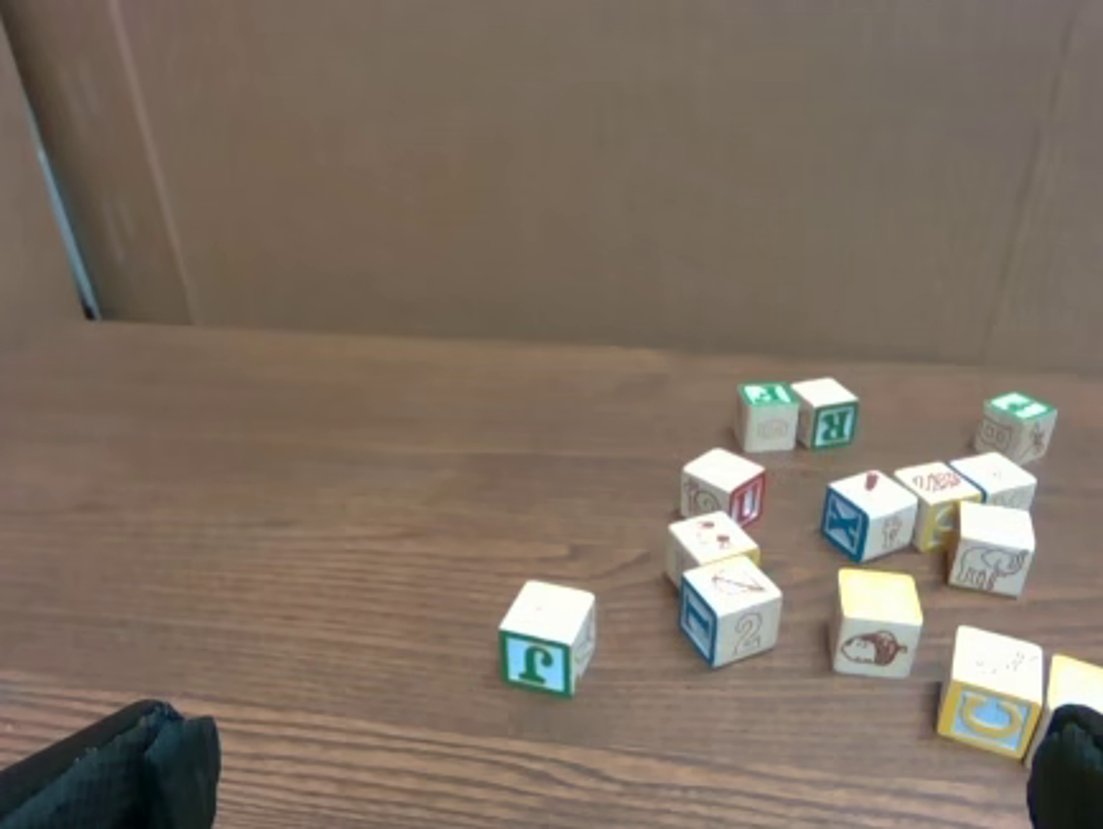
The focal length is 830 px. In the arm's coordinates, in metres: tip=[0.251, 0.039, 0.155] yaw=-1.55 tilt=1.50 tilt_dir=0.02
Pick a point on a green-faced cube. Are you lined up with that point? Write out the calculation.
Green-faced cube: pixel (1022, 418)
Spot straight below the gripper: below the image
Error right in the image ~ 0.238 m
Error up in the image ~ 0.342 m
Image right, in the arm's axes = (cos(yaw), sin(yaw)) = (cos(-1.55), sin(-1.55)) = (0.021, -1.000)
Image up, in the arm's axes = (-sin(yaw), cos(yaw)) = (1.000, 0.021)
Move = error right * image right + error up * image up = 0.238 * (0.021, -1.000) + 0.342 * (1.000, 0.021) = (0.347, -0.231) m
Target = tip + move = (0.251, 0.039) + (0.347, -0.231) = (0.598, -0.192) m
Distance to move = sqrt(0.347**2 + (-0.231)**2) = 0.417 m
Lined up (within 0.02 m)? 0.417 >= 0.02, so no
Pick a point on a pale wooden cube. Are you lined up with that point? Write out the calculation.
Pale wooden cube: pixel (547, 626)
Spot straight below the gripper: below the image
Error right in the image ~ -0.016 m
Error up in the image ~ 0.175 m
Image right, in the arm's axes = (cos(yaw), sin(yaw)) = (cos(-1.55), sin(-1.55)) = (0.021, -1.000)
Image up, in the arm's axes = (-sin(yaw), cos(yaw)) = (1.000, 0.021)
Move = error right * image right + error up * image up = -0.016 * (0.021, -1.000) + 0.175 * (1.000, 0.021) = (0.175, 0.020) m
Target = tip + move = (0.251, 0.039) + (0.175, 0.020) = (0.426, 0.059) m
Distance to move = sqrt(0.175**2 + 0.020**2) = 0.176 m
Lined up (within 0.02 m)? 0.176 >= 0.02, so no
